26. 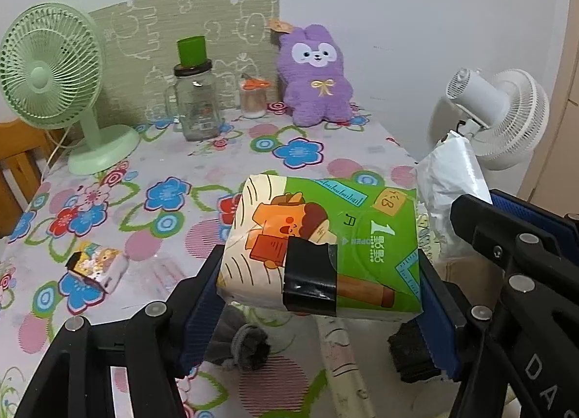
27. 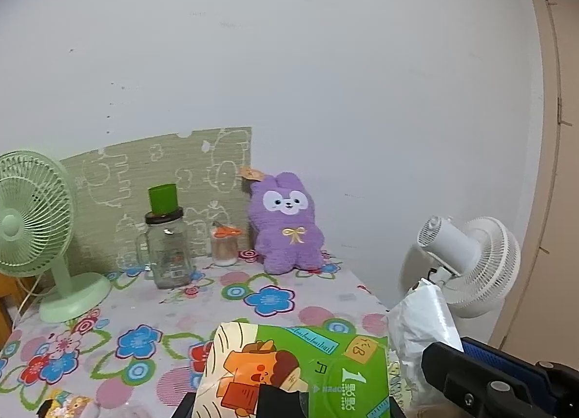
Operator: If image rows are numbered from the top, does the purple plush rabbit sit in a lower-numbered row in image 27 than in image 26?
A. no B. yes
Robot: A. no
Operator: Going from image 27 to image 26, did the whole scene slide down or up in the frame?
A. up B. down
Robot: A. up
